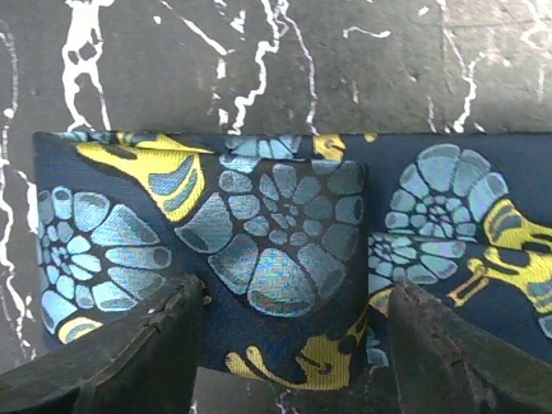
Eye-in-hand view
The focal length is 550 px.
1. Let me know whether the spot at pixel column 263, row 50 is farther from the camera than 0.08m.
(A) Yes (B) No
(A)
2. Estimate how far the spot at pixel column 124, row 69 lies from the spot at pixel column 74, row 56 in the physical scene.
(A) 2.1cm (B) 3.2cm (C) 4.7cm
(A)
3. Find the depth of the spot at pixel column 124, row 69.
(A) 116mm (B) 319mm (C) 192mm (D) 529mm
(C)
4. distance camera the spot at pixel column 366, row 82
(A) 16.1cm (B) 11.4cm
(A)
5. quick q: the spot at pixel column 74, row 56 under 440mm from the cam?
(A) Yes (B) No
(A)
